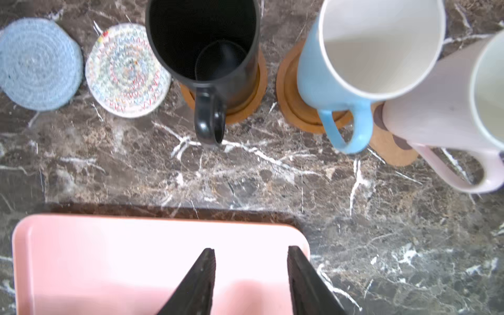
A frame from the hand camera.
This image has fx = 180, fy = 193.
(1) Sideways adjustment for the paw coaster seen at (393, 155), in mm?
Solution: 183 mm to the right
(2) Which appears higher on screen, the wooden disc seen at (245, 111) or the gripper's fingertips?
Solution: the wooden disc seen at (245, 111)
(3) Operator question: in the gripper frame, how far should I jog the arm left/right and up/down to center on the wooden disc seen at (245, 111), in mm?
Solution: 5 mm to the left, 36 mm up
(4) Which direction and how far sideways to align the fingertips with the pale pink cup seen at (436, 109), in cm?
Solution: 15.1 cm to the right
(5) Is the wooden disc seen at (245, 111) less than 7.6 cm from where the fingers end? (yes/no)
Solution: no
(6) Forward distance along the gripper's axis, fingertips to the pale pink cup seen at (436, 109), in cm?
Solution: approx. 8.0 cm
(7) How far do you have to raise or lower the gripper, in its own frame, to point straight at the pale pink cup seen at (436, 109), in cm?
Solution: 5.6 cm up
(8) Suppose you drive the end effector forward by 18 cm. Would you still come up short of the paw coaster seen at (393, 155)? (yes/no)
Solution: no
